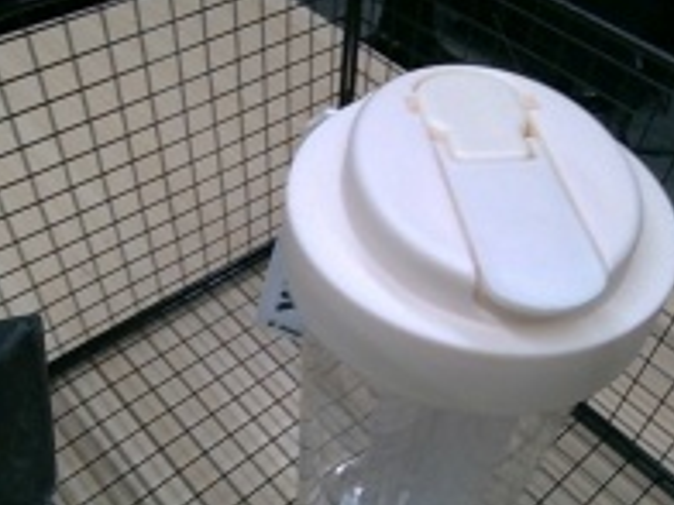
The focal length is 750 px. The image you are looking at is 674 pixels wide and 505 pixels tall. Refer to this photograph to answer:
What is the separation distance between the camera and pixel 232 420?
311mm

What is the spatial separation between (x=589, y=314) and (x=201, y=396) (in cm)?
21.6

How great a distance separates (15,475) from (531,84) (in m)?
0.136

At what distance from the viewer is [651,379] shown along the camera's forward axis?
0.340m

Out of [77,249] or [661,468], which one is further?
[77,249]

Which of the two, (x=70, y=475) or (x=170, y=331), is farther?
(x=170, y=331)

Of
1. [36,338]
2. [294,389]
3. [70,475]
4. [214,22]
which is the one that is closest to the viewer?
[36,338]

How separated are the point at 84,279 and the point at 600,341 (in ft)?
0.937

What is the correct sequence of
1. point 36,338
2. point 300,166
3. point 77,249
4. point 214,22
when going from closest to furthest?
point 36,338
point 300,166
point 77,249
point 214,22

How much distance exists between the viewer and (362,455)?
183 mm

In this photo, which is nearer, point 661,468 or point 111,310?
point 661,468

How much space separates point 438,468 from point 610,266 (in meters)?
0.067

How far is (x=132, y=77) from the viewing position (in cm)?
48.5

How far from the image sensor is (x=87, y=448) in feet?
0.977

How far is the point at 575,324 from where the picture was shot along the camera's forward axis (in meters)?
0.137

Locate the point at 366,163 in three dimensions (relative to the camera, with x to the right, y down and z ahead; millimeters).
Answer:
(6, -17, 148)

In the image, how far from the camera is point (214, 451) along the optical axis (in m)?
0.301

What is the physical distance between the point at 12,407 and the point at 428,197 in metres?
0.087

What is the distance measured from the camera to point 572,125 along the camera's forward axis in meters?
0.161

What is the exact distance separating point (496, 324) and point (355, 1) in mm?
214

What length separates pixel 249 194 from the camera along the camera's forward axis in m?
0.416

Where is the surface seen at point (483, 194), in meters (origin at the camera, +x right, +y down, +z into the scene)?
(0.028, -0.011, 0.144)

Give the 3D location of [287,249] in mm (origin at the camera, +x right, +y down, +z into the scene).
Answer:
(-10, -1, 156)
